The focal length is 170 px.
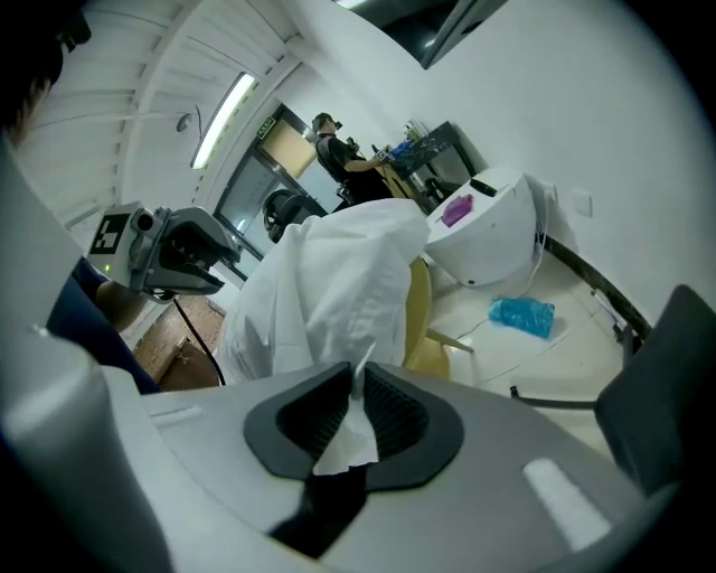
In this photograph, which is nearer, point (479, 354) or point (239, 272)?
point (479, 354)

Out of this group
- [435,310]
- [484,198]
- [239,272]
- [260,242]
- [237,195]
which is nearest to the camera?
[484,198]

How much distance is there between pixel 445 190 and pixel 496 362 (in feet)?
4.269

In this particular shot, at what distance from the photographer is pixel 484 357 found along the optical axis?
2.153 feet

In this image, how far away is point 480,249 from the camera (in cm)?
70.9

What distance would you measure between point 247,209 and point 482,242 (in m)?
3.642

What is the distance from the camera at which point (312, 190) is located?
2583 millimetres

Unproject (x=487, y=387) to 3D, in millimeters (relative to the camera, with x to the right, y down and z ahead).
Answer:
(565, 477, 563)

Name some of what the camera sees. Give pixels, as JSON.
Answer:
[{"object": "cloth", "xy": [359, 385]}]

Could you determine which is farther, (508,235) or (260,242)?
(260,242)

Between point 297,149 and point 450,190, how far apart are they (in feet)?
7.853

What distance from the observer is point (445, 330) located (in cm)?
91.0

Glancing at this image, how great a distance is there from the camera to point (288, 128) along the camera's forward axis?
1980mm

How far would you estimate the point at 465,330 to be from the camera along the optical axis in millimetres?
818

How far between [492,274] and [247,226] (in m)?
3.870

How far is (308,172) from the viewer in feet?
7.921

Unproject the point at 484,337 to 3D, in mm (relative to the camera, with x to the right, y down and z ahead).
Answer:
(638, 292, 715)

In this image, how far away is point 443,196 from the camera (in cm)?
118.3
